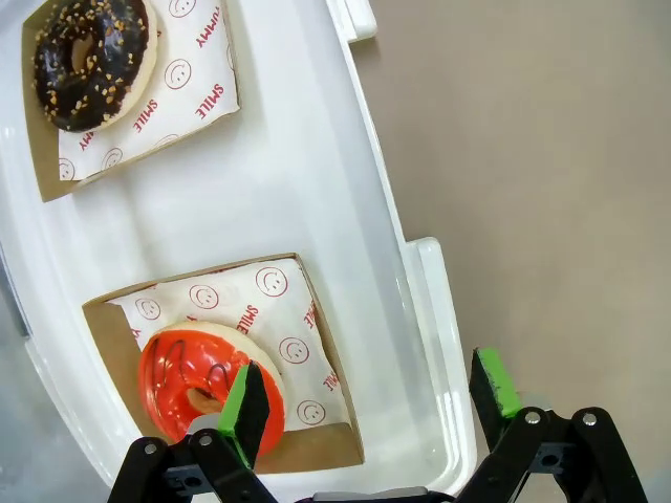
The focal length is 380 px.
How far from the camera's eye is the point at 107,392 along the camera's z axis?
0.240m

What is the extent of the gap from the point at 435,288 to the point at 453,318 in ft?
0.059

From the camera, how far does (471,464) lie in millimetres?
207

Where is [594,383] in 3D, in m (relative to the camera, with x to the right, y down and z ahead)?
(0.180, 0.088, 0.211)

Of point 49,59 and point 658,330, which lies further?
point 658,330

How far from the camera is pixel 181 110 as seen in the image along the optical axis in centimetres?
18.2

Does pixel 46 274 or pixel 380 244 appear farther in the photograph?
pixel 46 274

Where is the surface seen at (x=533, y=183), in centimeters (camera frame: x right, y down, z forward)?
(10.8, -3.9, 18.6)

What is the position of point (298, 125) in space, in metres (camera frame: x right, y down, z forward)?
(-0.018, -0.065, 0.183)

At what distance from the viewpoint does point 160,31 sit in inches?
6.73

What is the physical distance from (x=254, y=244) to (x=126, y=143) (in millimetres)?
93

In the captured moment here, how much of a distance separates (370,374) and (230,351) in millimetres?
79

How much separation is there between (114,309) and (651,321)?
1.175 feet

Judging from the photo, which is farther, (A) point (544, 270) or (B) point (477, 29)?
(A) point (544, 270)

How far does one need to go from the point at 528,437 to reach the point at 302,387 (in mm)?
153

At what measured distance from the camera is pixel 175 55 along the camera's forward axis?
0.575 ft

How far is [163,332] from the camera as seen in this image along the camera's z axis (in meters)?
0.194

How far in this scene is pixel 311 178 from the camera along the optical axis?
0.618 ft

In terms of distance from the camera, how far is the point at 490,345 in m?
0.210

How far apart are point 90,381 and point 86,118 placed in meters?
0.190

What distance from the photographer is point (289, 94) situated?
17.9 centimetres
